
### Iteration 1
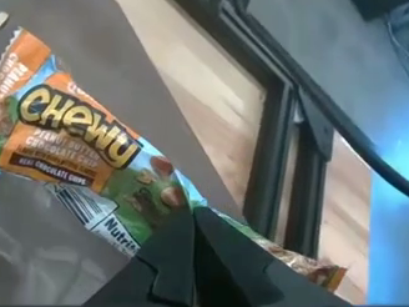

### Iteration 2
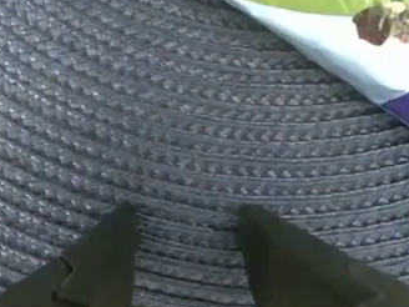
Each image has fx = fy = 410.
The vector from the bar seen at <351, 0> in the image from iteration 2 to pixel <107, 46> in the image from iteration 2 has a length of 2 inches.
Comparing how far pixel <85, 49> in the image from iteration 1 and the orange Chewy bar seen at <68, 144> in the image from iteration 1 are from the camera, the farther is pixel <85, 49> in the image from iteration 1.
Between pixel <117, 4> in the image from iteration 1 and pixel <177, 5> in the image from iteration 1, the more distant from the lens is pixel <177, 5> in the image from iteration 1.
